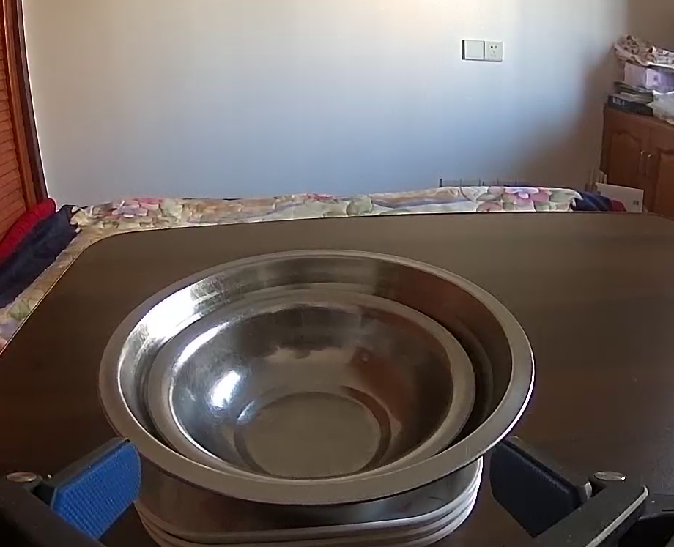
Prompt: I need the actual distance from point [291, 62] to the small steel bowl near [305, 387], not the on-screen one. (Unit: m)
Response: approx. 2.05 metres

Prompt: Estimate the distance between the camera and the dark table near [643, 285]. (Unit: m)
Response: approx. 0.43 metres

Prompt: What distance is point [89, 114] from the camera at? (Unit: m)
Response: approx. 2.10 metres

Prompt: If I'm looking through this camera, how far away is point [376, 52]? (Unit: m)
Response: approx. 2.08 metres

Prompt: Point to the larger steel bowl.
Response: [505, 351]

